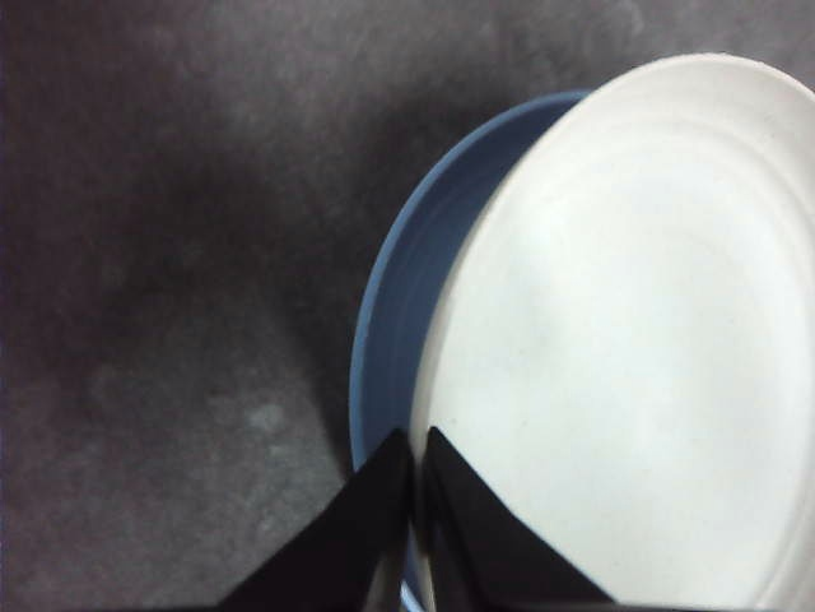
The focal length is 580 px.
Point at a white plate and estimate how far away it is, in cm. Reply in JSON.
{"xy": [618, 360], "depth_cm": 16.6}
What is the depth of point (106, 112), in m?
0.158
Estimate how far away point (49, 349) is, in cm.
14.9
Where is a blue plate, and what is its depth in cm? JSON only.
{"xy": [409, 306], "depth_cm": 17.4}
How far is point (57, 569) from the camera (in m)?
0.147
